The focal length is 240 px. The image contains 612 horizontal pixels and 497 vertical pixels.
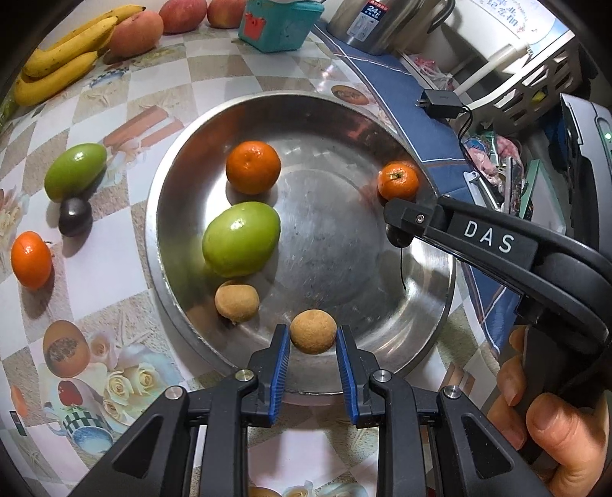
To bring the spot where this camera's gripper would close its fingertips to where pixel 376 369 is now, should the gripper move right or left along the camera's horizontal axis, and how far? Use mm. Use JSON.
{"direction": "right", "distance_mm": 27}

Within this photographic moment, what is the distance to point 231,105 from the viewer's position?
131 millimetres

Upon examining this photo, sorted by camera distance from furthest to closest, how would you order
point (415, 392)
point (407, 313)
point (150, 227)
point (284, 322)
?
point (407, 313) → point (284, 322) → point (150, 227) → point (415, 392)

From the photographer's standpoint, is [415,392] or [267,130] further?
[267,130]

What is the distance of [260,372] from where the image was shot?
0.271ft

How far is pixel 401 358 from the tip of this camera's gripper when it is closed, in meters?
0.073

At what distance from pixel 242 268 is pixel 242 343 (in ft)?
0.161

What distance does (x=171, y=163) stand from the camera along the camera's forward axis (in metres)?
0.110

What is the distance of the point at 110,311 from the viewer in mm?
109

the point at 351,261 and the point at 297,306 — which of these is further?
the point at 351,261

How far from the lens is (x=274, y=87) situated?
186 millimetres

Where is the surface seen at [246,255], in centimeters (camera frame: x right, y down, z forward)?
(-3.3, -0.7, 12.0)

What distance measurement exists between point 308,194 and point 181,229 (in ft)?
0.322

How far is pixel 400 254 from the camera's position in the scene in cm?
19.7

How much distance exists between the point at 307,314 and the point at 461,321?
197 millimetres

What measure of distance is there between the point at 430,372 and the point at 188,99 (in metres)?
0.339

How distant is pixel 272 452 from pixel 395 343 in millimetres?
121

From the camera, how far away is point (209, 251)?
0.371 ft

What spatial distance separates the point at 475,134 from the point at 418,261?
0.422 m

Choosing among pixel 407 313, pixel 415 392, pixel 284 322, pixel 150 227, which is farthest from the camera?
pixel 407 313

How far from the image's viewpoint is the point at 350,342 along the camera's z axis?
104 mm

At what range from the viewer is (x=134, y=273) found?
0.120m

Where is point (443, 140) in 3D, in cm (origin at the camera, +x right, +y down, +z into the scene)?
(21.5, -20.8, 29.4)

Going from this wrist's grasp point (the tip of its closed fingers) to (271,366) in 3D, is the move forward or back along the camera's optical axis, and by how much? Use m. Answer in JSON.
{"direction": "back", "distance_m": 0.044}

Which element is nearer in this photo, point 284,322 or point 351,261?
point 284,322

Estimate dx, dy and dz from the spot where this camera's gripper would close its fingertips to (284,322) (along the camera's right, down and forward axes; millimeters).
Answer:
(-17, 0, 21)

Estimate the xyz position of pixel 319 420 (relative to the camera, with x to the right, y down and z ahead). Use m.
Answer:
(0.007, 0.109, 0.144)
